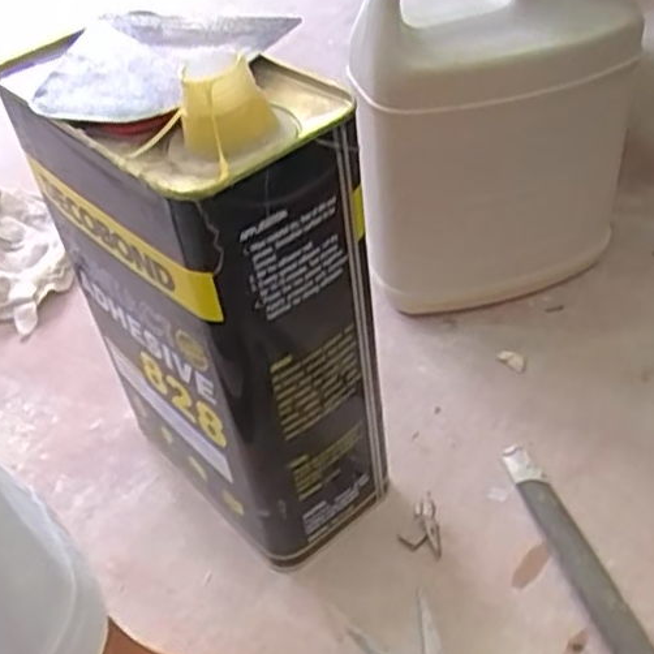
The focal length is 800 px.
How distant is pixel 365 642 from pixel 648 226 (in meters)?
0.410

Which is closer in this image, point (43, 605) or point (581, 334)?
point (43, 605)

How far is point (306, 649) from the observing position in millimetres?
406

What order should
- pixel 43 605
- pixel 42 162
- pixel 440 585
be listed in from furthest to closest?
1. pixel 440 585
2. pixel 42 162
3. pixel 43 605

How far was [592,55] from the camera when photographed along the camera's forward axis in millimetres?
469

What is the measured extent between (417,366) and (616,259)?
0.634 feet

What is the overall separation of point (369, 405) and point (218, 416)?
0.269ft

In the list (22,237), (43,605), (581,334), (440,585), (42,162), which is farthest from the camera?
(22,237)

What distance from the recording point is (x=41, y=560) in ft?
0.835

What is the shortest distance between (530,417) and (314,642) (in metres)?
0.194

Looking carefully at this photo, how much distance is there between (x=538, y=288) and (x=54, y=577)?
41.7 cm

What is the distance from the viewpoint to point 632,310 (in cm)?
56.4

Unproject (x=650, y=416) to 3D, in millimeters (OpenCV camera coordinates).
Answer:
(200, 55, 493)

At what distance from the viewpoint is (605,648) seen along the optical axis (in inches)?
15.28

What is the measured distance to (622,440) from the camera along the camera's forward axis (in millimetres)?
481

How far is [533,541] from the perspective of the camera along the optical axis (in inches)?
17.22

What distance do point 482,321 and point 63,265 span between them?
342 mm

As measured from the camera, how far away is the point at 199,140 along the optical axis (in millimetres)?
305

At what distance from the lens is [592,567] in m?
0.417

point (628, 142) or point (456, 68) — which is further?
point (628, 142)

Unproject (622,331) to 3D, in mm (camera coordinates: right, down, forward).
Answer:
(204, 3, 551)

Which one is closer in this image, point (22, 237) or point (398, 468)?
point (398, 468)

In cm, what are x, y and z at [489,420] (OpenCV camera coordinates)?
(10.2, 5.9, 50.5)
